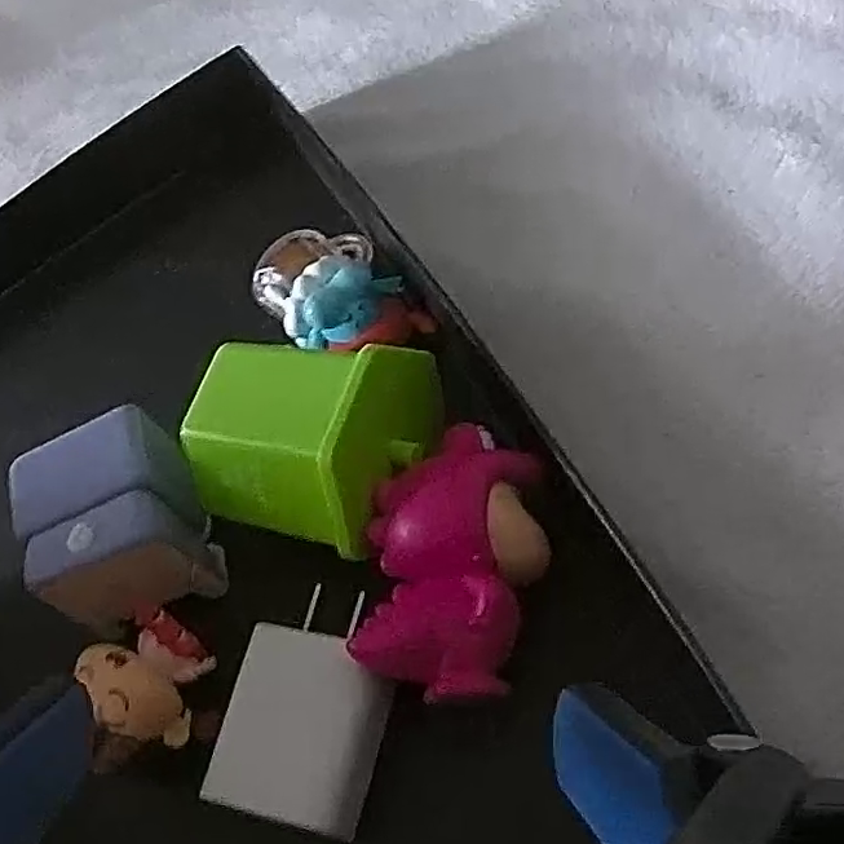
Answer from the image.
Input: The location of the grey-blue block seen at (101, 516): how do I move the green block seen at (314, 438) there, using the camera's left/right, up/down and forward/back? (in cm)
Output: left: 5.6 cm, down: 2.0 cm, forward: 2.5 cm
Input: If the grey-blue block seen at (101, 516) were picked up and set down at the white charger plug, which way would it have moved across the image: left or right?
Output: right
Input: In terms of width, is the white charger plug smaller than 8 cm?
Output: yep
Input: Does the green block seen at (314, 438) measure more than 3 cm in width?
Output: yep
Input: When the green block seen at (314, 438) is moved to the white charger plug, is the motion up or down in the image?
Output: down
